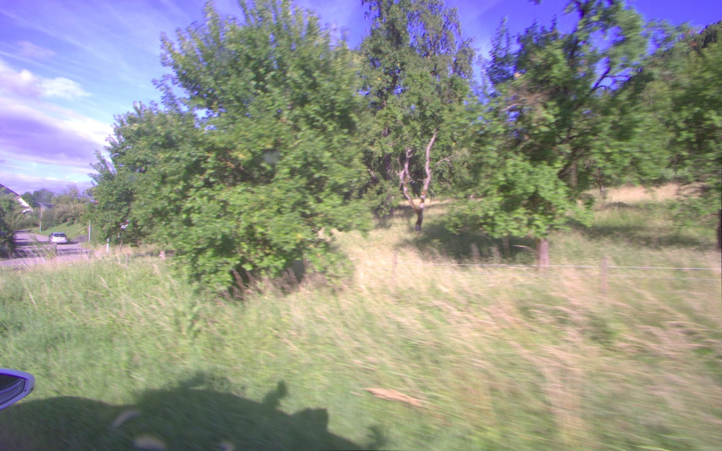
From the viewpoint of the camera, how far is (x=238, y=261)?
7.23m

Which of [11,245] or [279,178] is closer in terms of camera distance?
[279,178]

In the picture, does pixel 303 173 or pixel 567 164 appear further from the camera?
pixel 567 164

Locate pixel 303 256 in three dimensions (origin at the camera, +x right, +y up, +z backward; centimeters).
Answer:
(-111, -44, -703)

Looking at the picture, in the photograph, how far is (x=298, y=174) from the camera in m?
7.15

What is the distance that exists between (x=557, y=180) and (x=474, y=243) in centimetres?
631

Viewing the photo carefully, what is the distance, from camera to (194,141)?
7.02 metres

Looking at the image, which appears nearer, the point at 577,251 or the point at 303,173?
the point at 303,173

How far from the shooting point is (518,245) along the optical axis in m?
14.2

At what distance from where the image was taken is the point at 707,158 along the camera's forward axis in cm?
994

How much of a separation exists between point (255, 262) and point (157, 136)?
3.13 m

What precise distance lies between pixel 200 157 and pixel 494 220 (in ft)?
24.7

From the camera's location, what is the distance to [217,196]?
22.4ft

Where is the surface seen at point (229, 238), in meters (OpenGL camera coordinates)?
(-2.24, -0.10, -6.29)

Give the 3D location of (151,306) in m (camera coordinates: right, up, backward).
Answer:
(-4.31, -1.45, -7.58)

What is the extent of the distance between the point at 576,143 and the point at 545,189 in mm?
2863

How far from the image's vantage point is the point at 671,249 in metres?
11.6

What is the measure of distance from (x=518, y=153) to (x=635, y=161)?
2757 millimetres

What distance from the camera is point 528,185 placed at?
8548mm

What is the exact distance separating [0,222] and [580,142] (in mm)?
36762

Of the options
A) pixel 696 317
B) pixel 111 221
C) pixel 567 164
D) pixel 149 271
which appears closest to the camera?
pixel 696 317

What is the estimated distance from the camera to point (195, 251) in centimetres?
701

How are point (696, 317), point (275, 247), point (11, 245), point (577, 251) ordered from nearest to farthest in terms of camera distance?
point (696, 317) < point (275, 247) < point (577, 251) < point (11, 245)
